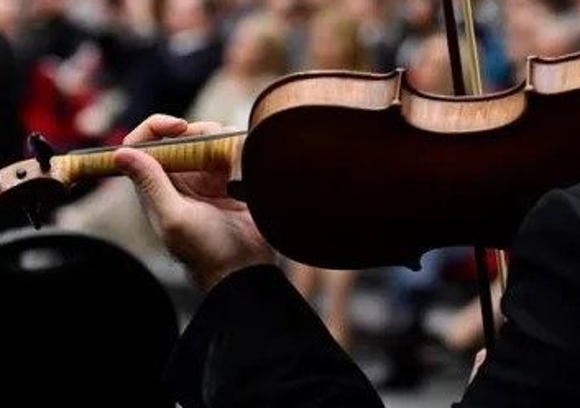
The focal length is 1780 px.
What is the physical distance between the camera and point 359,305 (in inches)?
328

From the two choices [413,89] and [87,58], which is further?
[87,58]

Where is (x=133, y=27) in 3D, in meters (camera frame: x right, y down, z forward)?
(-0.99, -1.13, 11.41)

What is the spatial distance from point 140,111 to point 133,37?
2.91 meters

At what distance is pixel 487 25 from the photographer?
958cm

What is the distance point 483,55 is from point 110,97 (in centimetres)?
221

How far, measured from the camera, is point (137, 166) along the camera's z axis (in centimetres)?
180

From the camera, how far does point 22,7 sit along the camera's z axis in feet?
36.8

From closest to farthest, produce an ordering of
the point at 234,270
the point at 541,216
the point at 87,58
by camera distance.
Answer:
1. the point at 541,216
2. the point at 234,270
3. the point at 87,58

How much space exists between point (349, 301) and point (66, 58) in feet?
13.0

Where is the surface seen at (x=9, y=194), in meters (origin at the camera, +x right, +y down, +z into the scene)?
(-0.31, -0.01, 2.00)

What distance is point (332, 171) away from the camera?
1874 mm

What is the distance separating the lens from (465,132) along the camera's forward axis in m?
1.86

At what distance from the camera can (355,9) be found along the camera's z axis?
1086cm

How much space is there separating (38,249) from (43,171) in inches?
27.5

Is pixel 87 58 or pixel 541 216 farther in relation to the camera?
pixel 87 58

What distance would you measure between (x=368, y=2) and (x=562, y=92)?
9331 mm

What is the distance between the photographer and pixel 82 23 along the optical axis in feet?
36.6

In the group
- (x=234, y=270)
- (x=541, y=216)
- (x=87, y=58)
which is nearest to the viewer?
(x=541, y=216)

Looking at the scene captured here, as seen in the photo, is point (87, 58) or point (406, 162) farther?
point (87, 58)

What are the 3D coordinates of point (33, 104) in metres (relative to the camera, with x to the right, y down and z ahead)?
(-1.24, -0.48, 8.67)

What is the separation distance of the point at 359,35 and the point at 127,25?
418 centimetres

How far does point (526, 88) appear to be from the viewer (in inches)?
72.4
